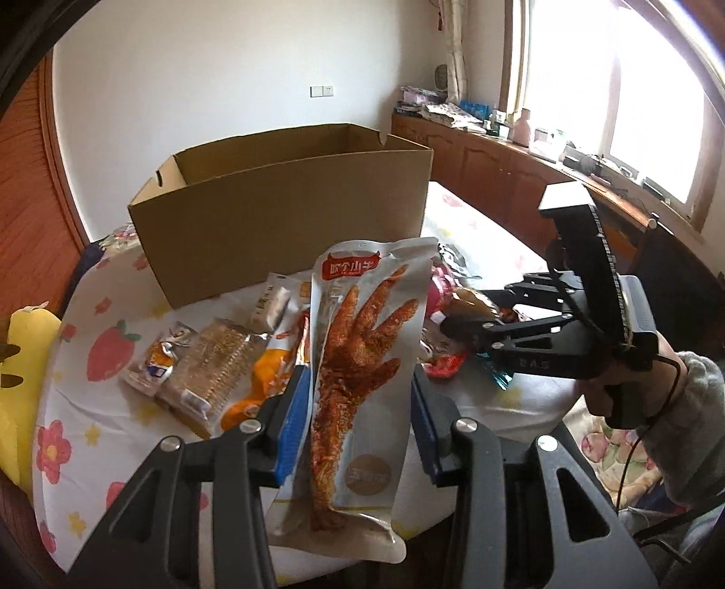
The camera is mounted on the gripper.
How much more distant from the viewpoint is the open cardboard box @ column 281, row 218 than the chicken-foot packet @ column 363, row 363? Estimated 11.4cm.
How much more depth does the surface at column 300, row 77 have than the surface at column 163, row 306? Depth difference is 115.1cm.
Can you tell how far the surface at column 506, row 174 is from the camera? Maybe 122.1cm.
